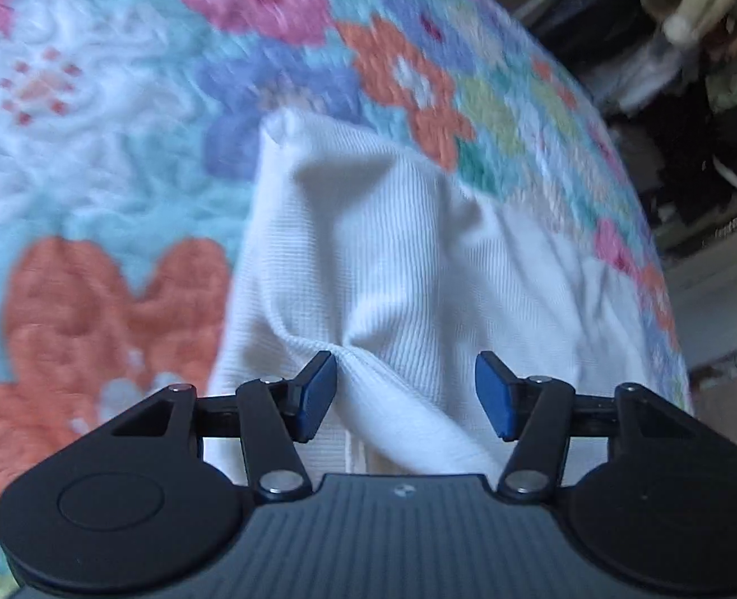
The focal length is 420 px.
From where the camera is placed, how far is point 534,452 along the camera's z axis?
0.068 m

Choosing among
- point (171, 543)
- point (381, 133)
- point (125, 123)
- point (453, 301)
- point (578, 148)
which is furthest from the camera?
point (578, 148)

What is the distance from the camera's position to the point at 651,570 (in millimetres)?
37

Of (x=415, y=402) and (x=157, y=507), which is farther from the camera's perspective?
(x=415, y=402)

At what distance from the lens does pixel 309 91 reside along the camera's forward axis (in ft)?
0.878

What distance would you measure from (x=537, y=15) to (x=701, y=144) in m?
0.892

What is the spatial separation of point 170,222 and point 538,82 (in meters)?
0.715

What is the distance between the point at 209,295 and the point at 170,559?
14.9 centimetres

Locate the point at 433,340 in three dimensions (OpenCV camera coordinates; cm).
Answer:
(3.3, 2.1, 21.4)

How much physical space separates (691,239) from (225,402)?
335.9 cm

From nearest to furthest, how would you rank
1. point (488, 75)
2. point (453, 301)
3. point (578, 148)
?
point (453, 301) → point (488, 75) → point (578, 148)

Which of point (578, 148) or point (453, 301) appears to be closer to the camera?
point (453, 301)

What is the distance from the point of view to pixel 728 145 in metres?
1.017

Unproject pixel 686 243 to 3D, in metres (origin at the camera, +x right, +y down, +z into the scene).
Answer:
(2.359, -0.376, 2.458)

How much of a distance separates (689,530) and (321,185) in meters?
0.202

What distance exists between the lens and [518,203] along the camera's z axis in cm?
40.0

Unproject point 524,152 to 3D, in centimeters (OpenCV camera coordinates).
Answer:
(18.9, -17.8, 46.5)

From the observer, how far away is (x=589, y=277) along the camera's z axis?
1.245ft

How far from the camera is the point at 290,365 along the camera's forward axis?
0.583 ft

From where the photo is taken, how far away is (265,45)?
0.853 feet

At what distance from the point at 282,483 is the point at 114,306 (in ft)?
0.423

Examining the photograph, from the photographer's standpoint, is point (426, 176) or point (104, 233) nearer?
point (104, 233)

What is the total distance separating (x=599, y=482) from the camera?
0.057m
